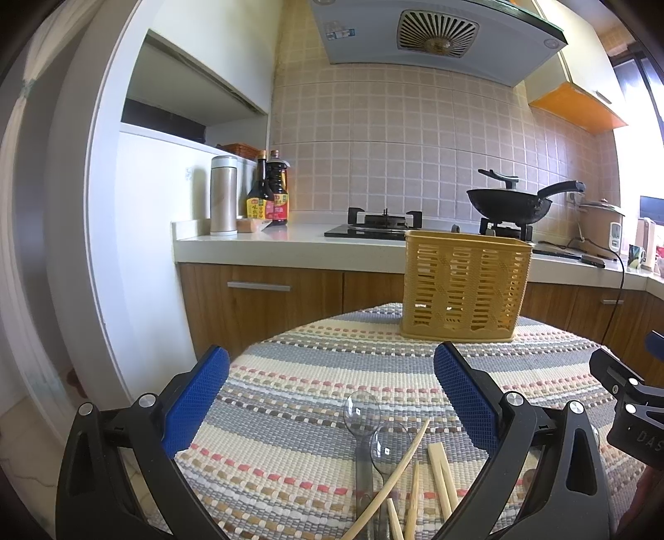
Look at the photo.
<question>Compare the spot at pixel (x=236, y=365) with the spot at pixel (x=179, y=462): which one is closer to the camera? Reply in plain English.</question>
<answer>Looking at the spot at pixel (x=236, y=365) and the spot at pixel (x=179, y=462), what sits nearer the lens is the spot at pixel (x=179, y=462).</answer>
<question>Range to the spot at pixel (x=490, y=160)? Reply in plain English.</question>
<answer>From where the picture was taken, the spot at pixel (x=490, y=160) is about 87.4 centimeters away.</answer>
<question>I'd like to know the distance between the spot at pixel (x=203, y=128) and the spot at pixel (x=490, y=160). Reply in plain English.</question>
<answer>Measured point to point, the spot at pixel (x=203, y=128) and the spot at pixel (x=490, y=160) are 132.3 centimeters apart.</answer>
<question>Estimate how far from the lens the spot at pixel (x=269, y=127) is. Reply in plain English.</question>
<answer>The spot at pixel (x=269, y=127) appears at a camera distance of 96.2 centimeters.</answer>
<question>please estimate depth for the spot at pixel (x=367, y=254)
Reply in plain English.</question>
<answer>As far as I can tell, the spot at pixel (x=367, y=254) is 45.6 centimeters from the camera.</answer>
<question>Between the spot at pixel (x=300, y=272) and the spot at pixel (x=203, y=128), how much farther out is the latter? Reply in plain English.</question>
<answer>Compared with the spot at pixel (x=300, y=272), the spot at pixel (x=203, y=128) is farther from the lens by 46.9 centimeters.</answer>
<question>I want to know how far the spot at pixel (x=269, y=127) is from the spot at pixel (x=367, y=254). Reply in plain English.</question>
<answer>The estimated distance from the spot at pixel (x=367, y=254) to the spot at pixel (x=269, y=127) is 86.1 centimeters.</answer>
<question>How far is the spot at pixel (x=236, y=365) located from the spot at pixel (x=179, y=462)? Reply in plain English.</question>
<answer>A straight line from the spot at pixel (x=236, y=365) to the spot at pixel (x=179, y=462) would be 15.3 centimeters long.</answer>
